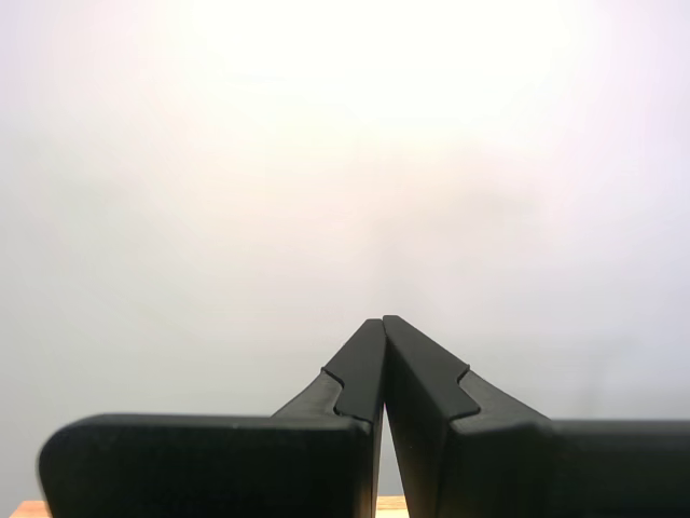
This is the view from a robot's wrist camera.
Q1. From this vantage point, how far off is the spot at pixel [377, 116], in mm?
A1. 828 mm

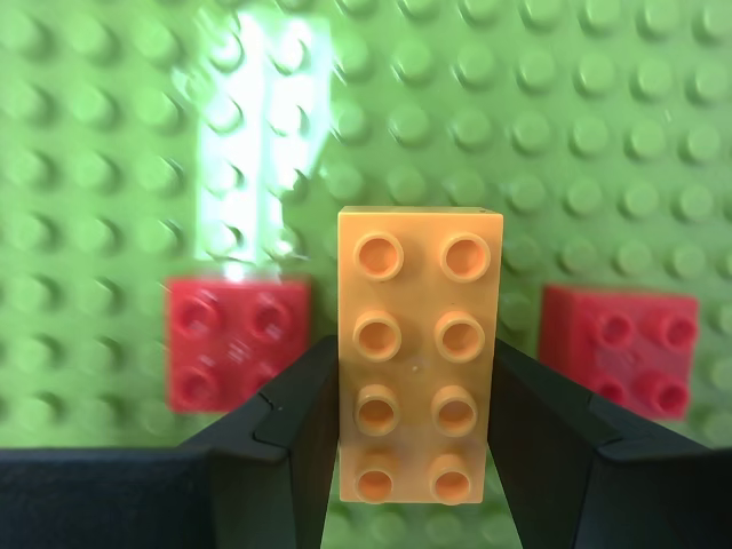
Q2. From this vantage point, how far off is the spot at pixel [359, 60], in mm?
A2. 119 mm

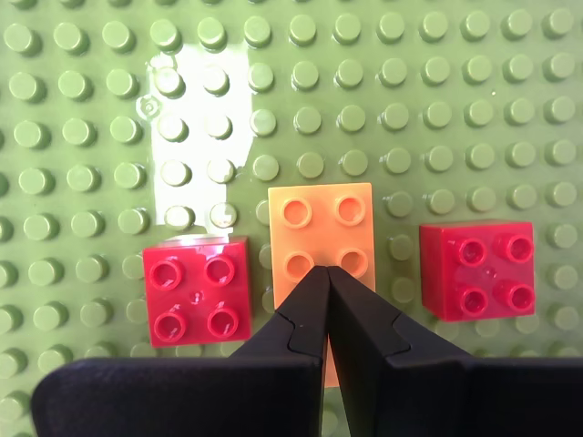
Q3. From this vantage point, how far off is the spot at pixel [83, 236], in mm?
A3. 132 mm

